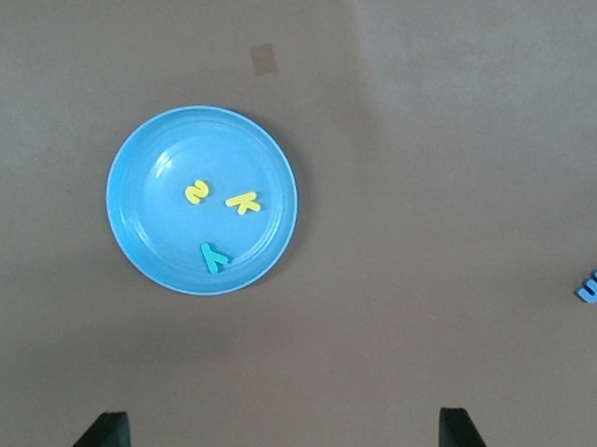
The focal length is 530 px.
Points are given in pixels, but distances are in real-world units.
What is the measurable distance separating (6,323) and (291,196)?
1.166 ft

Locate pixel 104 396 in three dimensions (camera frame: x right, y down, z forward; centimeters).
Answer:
(-22.3, 19.9, 61.0)

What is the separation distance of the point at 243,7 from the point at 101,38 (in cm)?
15.1

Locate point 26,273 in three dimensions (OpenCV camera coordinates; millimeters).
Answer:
(-302, 55, 591)

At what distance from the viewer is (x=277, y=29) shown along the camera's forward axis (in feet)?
1.78

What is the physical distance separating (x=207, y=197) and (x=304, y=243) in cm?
11.6

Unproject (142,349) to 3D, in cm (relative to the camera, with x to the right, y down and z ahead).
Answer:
(-17.6, 14.2, 60.0)

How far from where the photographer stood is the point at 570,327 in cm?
58.0

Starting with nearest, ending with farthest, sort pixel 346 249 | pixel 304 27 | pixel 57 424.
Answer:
pixel 304 27, pixel 346 249, pixel 57 424

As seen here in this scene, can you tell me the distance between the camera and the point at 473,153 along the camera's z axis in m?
0.56

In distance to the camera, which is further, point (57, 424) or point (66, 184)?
point (57, 424)

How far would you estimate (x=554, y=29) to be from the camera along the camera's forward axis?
533 millimetres

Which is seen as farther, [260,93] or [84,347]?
[84,347]

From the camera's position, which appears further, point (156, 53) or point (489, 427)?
point (489, 427)

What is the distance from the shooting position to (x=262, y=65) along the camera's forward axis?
54.8 centimetres

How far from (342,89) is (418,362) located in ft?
1.04

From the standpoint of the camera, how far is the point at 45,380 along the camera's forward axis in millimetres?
609

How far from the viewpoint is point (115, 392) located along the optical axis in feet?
2.00

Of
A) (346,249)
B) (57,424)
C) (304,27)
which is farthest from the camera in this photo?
(57,424)

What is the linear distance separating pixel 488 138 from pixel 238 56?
279 millimetres

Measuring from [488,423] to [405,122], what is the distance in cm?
36.2

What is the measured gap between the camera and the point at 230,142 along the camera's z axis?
21.88 inches

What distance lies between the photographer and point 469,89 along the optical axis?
54.5 cm
